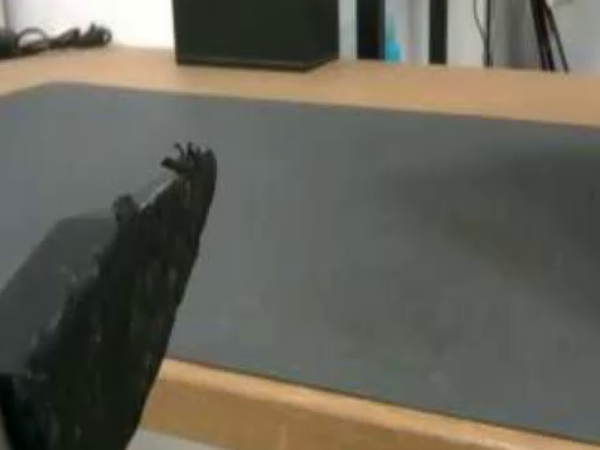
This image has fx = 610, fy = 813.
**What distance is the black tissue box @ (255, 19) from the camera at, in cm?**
About 84.0 cm.

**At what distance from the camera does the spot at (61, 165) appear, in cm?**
Around 53.6 cm.

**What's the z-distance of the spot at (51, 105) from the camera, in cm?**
Maybe 71.9 cm.

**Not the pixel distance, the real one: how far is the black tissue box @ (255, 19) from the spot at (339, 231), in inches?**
Estimated: 19.6 in.

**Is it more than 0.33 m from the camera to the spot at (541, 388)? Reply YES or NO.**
NO.

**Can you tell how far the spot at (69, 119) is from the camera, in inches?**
Somewhere near 26.0 in.

